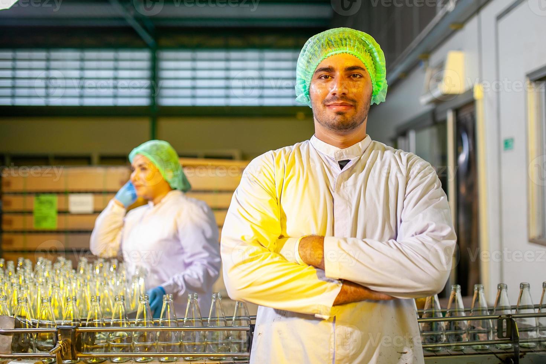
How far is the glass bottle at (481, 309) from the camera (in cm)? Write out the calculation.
Edge pixels: (480, 284), (480, 350)
Physical size: about 23.7 cm
Size in the image = 350 - 284 = 66 px
Focal length: about 440 px
Depth = focal length * physical size / size in the image = 440 * 23.7 / 66 = 158.0 cm
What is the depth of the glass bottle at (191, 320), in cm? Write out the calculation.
Edge pixels: (193, 292), (193, 360)
Physical size: about 23.4 cm
Size in the image = 360 - 292 = 68 px
Depth = focal length * physical size / size in the image = 440 * 23.4 / 68 = 151.4 cm
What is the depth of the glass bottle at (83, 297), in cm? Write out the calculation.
Edge pixels: (86, 279), (81, 318)
Physical size: about 16.1 cm
Size in the image = sqrt((86 - 81)^2 + (318 - 279)^2) = 39 px
Depth = focal length * physical size / size in the image = 440 * 16.1 / 39 = 181.6 cm
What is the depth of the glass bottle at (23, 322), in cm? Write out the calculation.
Edge pixels: (22, 296), (21, 353)
Physical size: about 19.0 cm
Size in the image = sqrt((22 - 21)^2 + (353 - 296)^2) = 57 px
Depth = focal length * physical size / size in the image = 440 * 19.0 / 57 = 146.7 cm
